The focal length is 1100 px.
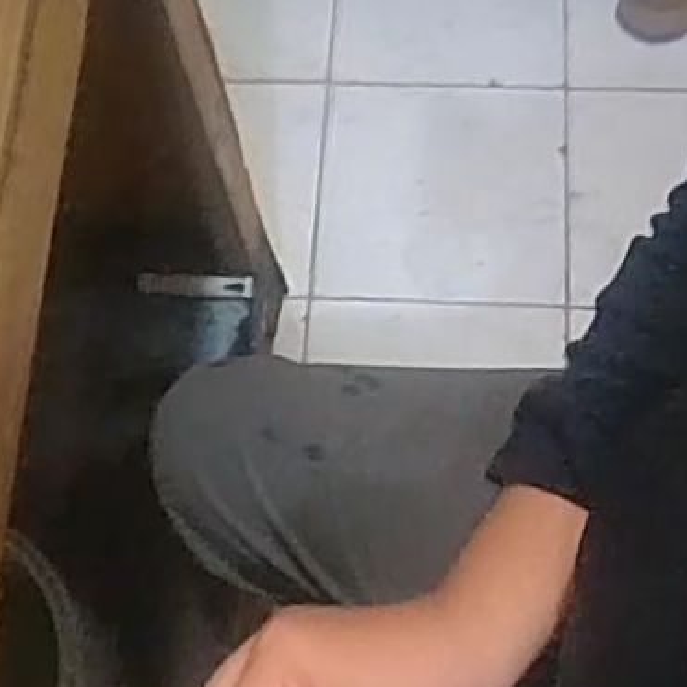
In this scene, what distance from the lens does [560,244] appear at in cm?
130.1

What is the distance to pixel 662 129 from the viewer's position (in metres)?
1.329

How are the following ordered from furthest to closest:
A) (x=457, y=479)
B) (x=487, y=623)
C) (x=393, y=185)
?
(x=393, y=185) > (x=457, y=479) > (x=487, y=623)

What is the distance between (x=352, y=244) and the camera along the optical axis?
1307mm

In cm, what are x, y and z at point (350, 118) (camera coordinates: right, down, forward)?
(1.0, -28.2, 137.9)

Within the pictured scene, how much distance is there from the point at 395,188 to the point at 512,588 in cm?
97.0

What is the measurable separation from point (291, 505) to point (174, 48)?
1.134 feet

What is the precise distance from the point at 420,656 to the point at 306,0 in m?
1.165

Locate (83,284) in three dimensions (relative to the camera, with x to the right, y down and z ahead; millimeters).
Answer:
(-250, -57, 1072)

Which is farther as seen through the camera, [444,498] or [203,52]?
[203,52]

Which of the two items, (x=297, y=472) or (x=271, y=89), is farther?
(x=271, y=89)

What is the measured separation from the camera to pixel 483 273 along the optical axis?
1292 millimetres

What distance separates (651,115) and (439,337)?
382 millimetres

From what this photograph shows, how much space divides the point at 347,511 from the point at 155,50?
0.359 metres

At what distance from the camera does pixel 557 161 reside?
1.345 m

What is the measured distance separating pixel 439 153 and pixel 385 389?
695 millimetres

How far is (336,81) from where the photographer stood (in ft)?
4.554

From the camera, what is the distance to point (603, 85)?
1.362 m

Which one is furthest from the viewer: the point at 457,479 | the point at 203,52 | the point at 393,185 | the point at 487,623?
the point at 393,185

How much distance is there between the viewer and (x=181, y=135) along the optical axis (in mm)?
887

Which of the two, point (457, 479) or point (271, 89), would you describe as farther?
point (271, 89)

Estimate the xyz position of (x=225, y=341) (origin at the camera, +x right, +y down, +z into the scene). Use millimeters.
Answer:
(-119, -2, 1124)

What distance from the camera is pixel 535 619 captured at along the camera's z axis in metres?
0.407
